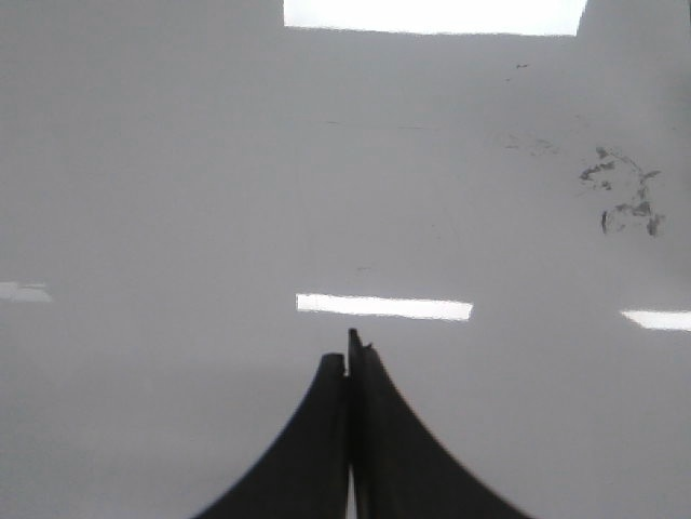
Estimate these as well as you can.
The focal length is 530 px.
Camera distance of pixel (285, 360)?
33 cm
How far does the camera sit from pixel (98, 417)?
33 cm
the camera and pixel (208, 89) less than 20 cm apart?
No
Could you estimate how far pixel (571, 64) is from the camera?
37 cm
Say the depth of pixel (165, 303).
34 cm
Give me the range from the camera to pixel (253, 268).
34 cm
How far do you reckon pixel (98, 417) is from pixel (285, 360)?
12 cm
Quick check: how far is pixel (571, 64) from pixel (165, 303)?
31 cm
